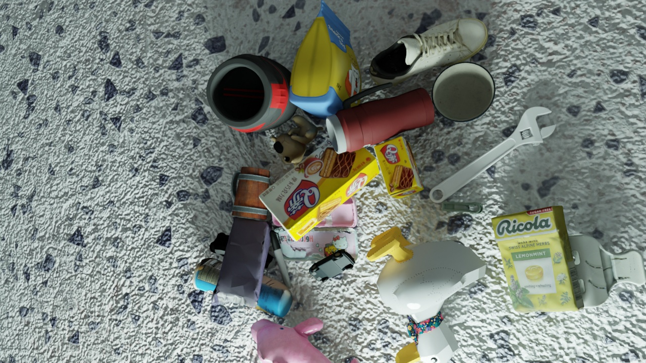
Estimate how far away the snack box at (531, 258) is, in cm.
81.3
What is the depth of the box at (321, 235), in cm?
101.3
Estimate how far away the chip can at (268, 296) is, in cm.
104.5
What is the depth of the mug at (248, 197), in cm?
106.6
